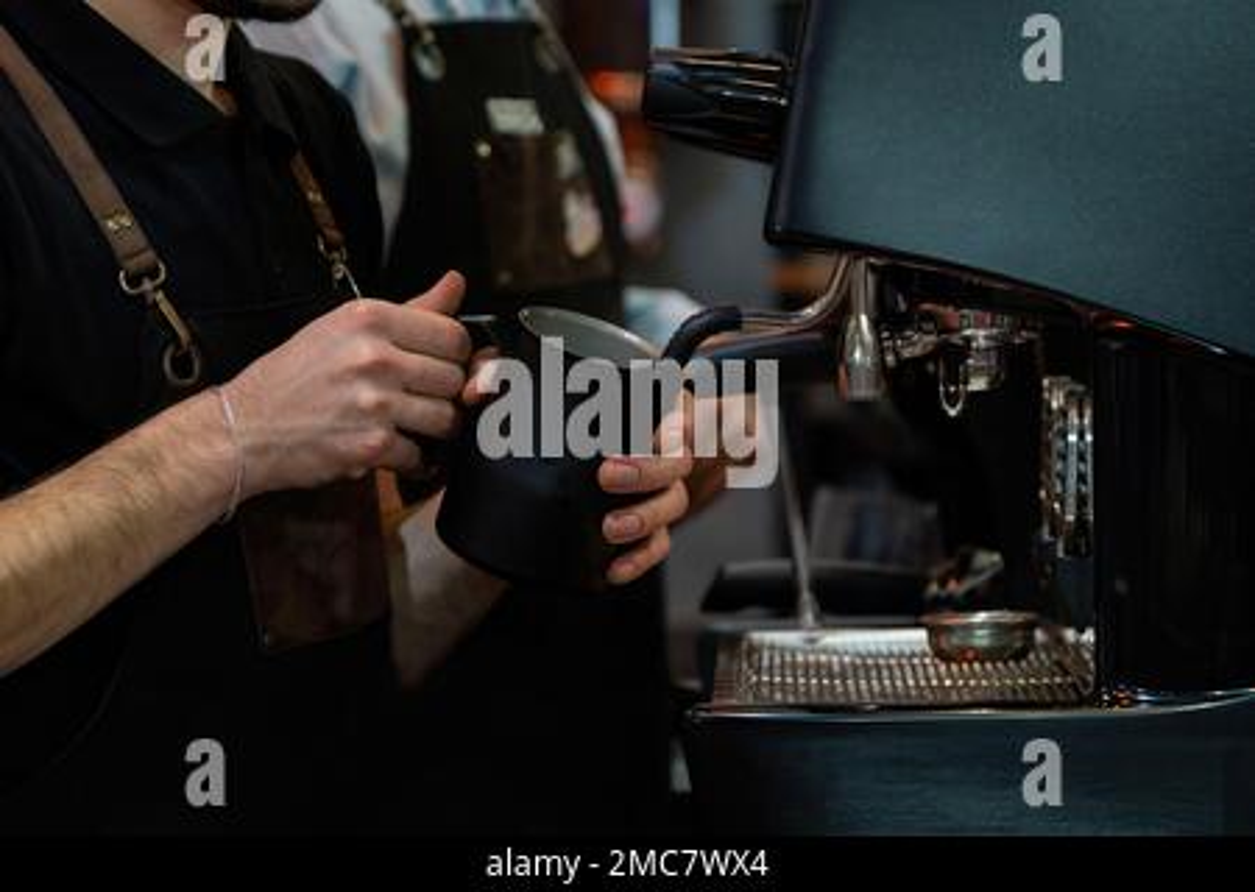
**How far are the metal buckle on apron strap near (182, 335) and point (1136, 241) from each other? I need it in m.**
0.62 metres or so.

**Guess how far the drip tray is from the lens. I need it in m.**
About 1.93 metres from the camera.

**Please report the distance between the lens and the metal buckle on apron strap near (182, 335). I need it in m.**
That's 1.95 metres.

